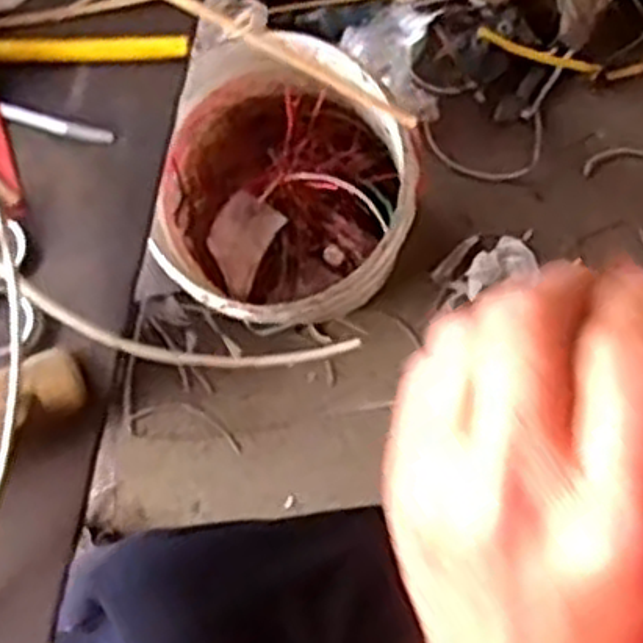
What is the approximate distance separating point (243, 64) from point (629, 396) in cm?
77.2

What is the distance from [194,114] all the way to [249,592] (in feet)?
1.819

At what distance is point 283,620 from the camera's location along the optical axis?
1.711 feet

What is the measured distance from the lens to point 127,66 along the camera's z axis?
0.450 m

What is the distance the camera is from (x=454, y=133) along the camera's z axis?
43.58 inches

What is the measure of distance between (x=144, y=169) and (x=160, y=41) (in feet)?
0.184

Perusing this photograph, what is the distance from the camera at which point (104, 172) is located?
17.47 inches

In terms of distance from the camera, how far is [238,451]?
1083 millimetres

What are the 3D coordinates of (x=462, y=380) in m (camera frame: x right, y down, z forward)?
(0.035, 0.015, 0.249)

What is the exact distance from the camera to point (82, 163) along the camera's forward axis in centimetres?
44.4

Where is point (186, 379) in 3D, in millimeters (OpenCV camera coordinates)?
(-141, 61, 1085)

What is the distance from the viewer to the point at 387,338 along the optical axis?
3.557 ft

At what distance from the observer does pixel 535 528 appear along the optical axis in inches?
8.97

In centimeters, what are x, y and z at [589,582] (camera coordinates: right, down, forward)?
(6.0, 5.8, 22.4)

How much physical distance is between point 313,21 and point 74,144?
27.75 inches

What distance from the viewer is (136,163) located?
17.47 inches
